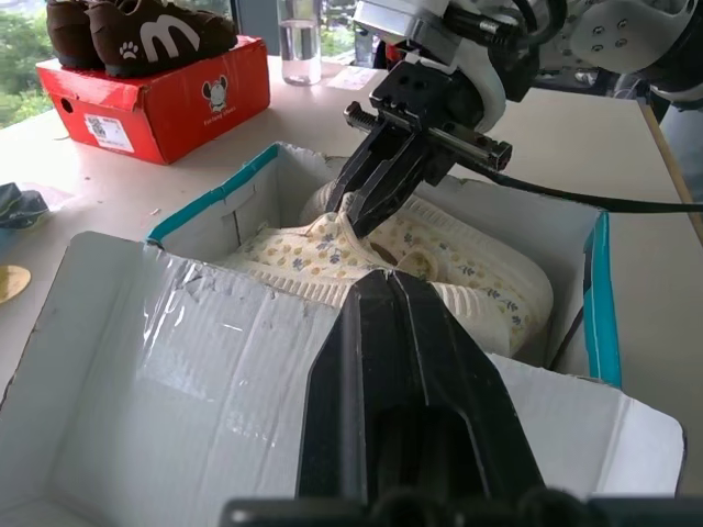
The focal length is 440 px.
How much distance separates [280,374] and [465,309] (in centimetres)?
8.9

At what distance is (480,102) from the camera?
0.743ft

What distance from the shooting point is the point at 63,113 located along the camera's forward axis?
49.0cm

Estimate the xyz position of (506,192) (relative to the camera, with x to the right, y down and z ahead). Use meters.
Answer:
(0.096, -0.045, 0.265)

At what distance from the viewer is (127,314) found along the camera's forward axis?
0.716 ft

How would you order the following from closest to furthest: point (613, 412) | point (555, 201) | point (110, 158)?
point (613, 412) < point (555, 201) < point (110, 158)

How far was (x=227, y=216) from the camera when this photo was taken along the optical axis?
0.900 feet

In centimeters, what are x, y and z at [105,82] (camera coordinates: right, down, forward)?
(-24.6, -18.4, 42.9)

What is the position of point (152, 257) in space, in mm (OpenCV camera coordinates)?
(-99, -4, 216)

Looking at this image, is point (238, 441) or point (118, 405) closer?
point (238, 441)

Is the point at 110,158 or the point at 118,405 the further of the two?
the point at 110,158

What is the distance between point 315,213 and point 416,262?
0.078 metres

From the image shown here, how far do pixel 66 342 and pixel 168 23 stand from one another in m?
0.373

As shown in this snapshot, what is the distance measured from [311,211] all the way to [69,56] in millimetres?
356

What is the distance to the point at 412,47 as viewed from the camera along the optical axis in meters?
0.202

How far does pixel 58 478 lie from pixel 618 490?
247 mm

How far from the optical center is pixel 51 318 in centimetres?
20.0

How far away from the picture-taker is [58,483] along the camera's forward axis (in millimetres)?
213

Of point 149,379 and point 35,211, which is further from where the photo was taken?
point 35,211

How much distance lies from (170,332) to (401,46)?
0.175m

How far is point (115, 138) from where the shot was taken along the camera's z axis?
0.477m

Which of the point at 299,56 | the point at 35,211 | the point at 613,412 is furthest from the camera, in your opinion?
the point at 299,56

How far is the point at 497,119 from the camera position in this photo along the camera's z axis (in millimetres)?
232
